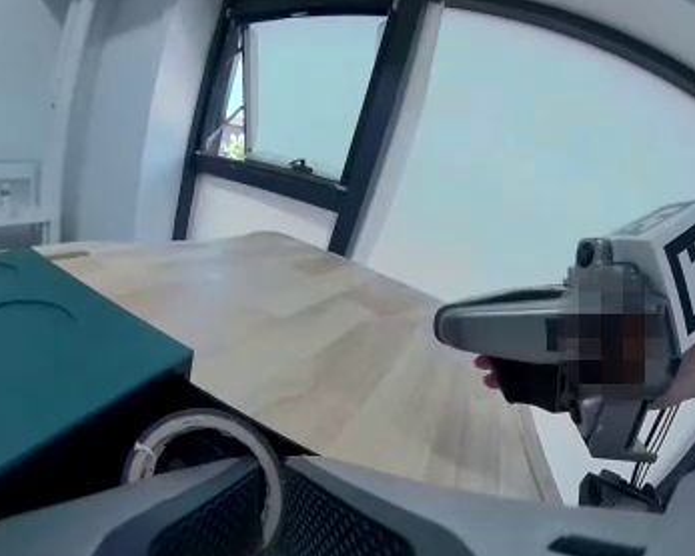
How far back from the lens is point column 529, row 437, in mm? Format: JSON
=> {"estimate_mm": 338}
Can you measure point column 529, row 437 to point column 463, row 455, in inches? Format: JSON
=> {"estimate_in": 5.5}
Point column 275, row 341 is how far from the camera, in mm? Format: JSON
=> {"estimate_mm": 344}
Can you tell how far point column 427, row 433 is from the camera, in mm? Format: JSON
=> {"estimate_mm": 282}
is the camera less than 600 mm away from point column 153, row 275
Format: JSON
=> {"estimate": true}
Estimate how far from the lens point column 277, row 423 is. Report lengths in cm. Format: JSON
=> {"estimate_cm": 22.4}
